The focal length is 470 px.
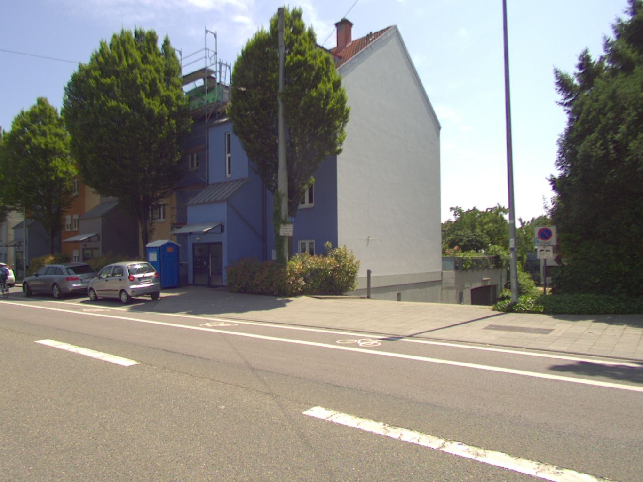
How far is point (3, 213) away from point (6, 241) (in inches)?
218

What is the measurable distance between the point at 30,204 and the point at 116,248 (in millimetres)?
6825

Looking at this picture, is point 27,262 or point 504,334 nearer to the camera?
point 504,334

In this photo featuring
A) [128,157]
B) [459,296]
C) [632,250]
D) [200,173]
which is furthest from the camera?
[459,296]

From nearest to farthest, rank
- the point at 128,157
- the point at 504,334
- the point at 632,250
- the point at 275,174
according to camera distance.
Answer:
the point at 504,334 < the point at 632,250 < the point at 275,174 < the point at 128,157

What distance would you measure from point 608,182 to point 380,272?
37.7ft

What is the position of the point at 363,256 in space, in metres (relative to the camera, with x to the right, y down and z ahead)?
(1.92, 0.69, 22.32)

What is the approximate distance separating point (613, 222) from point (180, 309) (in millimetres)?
12677

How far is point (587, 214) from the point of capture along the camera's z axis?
13883 millimetres

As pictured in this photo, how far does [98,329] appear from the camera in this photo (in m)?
9.61

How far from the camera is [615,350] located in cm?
840

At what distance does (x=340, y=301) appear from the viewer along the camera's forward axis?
17.2 meters

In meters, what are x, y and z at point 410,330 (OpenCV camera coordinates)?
(1.89, 1.88, 10.36)

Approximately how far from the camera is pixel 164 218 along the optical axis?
1115 inches

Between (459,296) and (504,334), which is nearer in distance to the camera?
(504,334)

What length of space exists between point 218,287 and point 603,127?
1655cm

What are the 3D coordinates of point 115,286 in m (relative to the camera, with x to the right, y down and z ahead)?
(-7.67, 1.64, 16.63)

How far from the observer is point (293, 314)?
13443mm

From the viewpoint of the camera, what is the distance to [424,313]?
13204mm

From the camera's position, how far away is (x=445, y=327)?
10.8 m

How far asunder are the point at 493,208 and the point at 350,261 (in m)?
36.5

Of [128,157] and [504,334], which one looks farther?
[128,157]

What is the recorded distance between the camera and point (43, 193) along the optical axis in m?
28.9
